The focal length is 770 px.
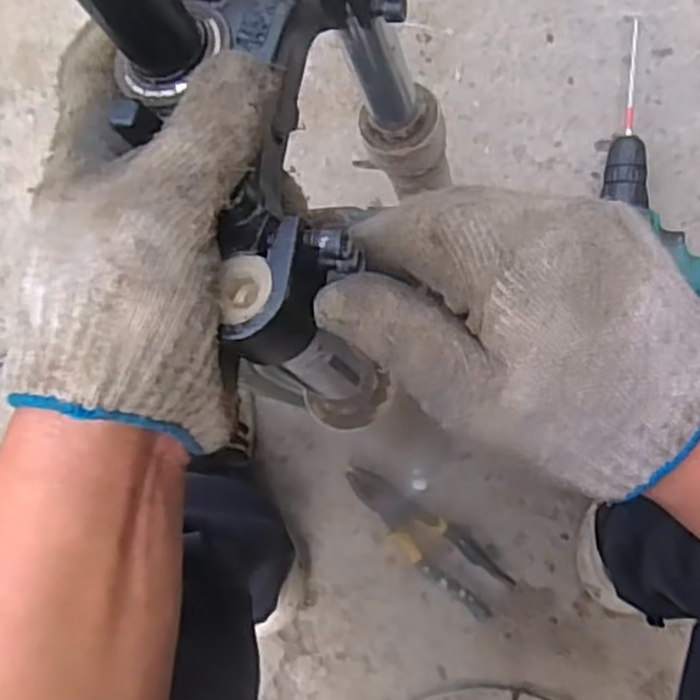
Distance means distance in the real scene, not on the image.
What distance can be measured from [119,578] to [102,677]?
29 millimetres

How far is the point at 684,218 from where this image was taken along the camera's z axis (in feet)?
2.465

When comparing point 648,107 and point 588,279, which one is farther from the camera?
point 648,107

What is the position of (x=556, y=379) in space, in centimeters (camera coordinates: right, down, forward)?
(6.1, 0.9, 22.7)

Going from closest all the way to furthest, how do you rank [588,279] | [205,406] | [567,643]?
[588,279], [205,406], [567,643]

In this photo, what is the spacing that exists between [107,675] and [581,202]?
21.0cm

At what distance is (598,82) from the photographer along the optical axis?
30.65 inches

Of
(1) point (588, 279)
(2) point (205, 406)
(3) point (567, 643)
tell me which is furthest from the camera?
(3) point (567, 643)

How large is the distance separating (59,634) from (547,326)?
17.4 centimetres

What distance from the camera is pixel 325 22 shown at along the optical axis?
291mm

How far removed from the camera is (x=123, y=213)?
0.219 meters

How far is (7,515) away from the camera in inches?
9.50

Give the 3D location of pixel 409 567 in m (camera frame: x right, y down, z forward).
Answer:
(0.058, 0.210, 0.764)

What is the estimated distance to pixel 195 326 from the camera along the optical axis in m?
0.232

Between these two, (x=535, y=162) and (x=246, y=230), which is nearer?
(x=246, y=230)

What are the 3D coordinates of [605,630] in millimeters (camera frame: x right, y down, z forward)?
(245, 267, 748)

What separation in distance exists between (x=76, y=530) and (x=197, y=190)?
110 millimetres

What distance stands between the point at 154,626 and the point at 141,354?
0.327 ft

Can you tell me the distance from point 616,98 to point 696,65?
89 mm

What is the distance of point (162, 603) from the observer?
273 mm

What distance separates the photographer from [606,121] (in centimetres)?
77.2

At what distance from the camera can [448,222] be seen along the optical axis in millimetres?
241

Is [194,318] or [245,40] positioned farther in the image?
[245,40]
